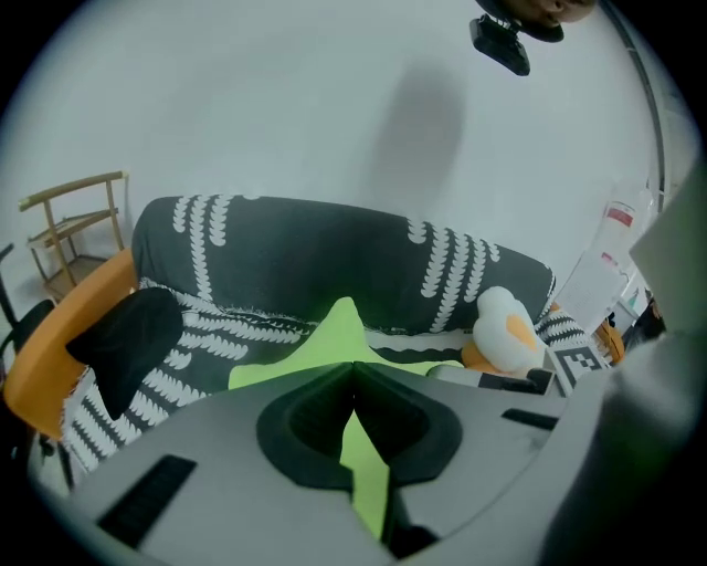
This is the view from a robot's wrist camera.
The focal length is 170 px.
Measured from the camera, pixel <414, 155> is 317 mm away.
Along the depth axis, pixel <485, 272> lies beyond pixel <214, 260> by 55 mm.
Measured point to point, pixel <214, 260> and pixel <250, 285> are 110 mm apart.
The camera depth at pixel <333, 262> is 367 mm.
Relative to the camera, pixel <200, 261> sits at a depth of 338 mm.
